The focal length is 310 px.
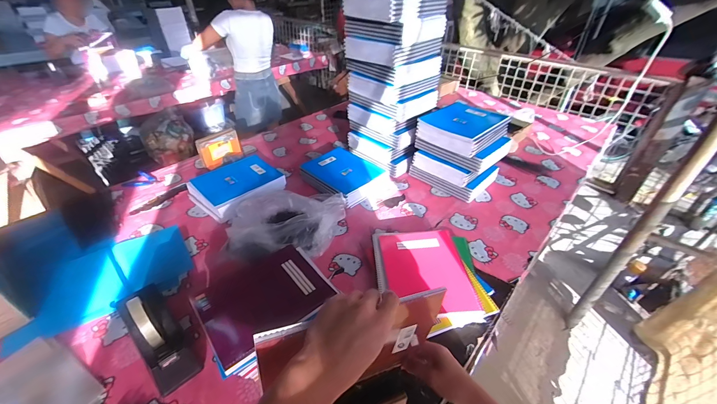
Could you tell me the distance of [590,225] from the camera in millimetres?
2098

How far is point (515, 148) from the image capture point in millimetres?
1383

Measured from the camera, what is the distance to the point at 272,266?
0.74 m

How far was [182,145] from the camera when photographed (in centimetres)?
224.1

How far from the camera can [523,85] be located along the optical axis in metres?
2.01

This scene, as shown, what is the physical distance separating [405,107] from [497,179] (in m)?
0.47

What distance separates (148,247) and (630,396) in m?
2.22

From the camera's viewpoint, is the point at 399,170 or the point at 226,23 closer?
the point at 399,170

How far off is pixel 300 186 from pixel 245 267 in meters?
0.49

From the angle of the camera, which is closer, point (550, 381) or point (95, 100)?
point (550, 381)

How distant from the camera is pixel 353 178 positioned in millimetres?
1102

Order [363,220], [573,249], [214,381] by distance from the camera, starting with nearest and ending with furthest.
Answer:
[214,381]
[363,220]
[573,249]

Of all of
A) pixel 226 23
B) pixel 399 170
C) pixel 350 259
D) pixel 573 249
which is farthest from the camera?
pixel 573 249

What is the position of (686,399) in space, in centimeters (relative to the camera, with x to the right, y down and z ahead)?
(123.8, 74.5, 116.0)

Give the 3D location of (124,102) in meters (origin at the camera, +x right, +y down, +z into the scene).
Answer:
(-1.474, -0.626, 1.929)

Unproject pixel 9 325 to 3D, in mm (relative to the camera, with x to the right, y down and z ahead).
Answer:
(-743, 262, 654)

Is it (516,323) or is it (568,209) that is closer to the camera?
(516,323)

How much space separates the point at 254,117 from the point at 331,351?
2.26 metres

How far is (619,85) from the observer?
5.575 ft

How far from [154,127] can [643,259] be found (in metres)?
3.42

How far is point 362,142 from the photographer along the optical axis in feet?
4.04

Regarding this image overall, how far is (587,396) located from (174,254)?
6.380 feet

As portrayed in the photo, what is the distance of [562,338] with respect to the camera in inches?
67.65
